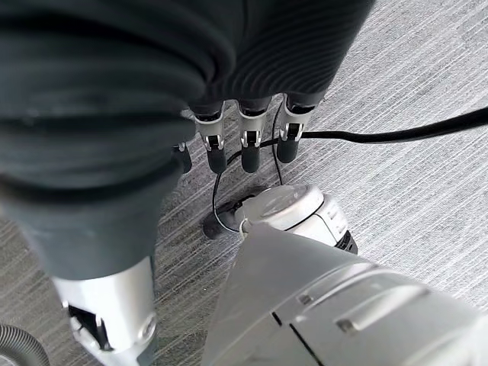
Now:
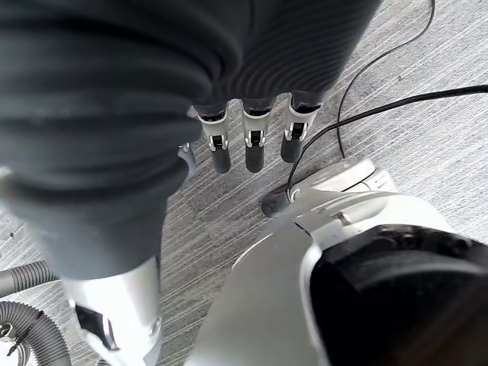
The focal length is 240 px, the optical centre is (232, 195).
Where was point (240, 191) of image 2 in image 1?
[178, 213]
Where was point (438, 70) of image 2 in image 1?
[356, 93]
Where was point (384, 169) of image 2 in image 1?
[317, 184]
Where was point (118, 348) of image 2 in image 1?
on the gripper
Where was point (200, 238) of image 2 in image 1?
hidden
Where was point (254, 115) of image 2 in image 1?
on the gripper
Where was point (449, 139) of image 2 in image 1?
[368, 155]
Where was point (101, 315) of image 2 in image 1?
on the gripper
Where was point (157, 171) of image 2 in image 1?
on the gripper
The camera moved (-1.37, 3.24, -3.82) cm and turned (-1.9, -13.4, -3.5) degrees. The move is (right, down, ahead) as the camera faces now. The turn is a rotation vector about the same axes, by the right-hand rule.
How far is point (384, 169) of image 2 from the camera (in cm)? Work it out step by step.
Match in image 1: (317, 184)
Lens distortion: small
Without the rotation = (317, 184) rotated by (1.9, 13.4, 3.5) degrees = (388, 182)
Parallax in y = 182 - 169 = 13 px
Pixels from centre = 182 - 195 = -13 px
Depth = (focal length * move down - pixels from centre * move ahead) / parallax = (240 * 3.24 - (-13) * (-3.82)) / 13 = (777.6 - 49.66) / 13 = 727.94 / 13 = 56.0 cm
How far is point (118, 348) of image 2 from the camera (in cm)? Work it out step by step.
Match in image 1: it moves with the camera, so can't triangulate
Depth by eye: about 7.5 cm
